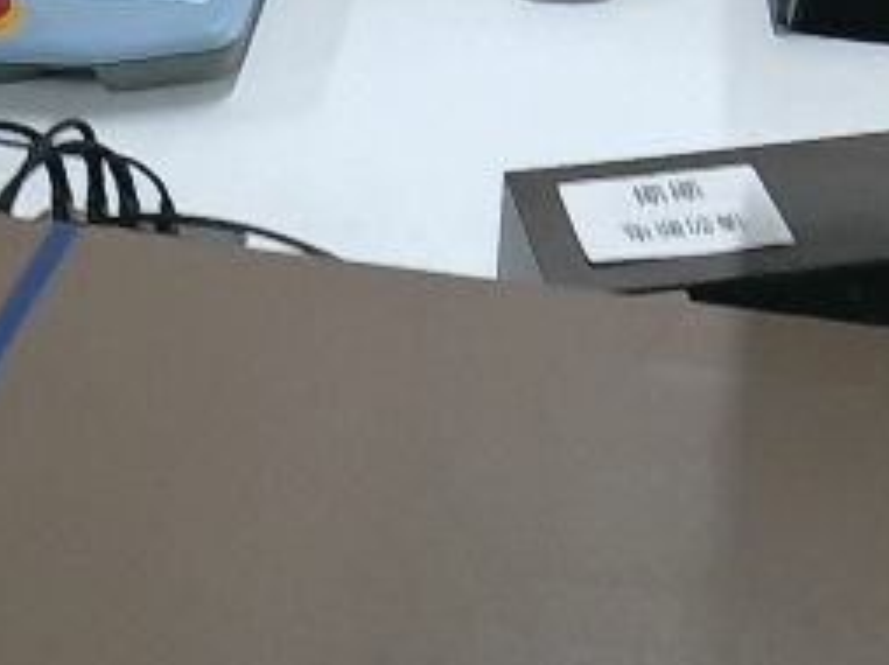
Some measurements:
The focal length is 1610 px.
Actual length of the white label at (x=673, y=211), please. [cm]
Probably 7.8 cm.
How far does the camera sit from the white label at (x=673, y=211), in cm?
About 60.7 cm from the camera.
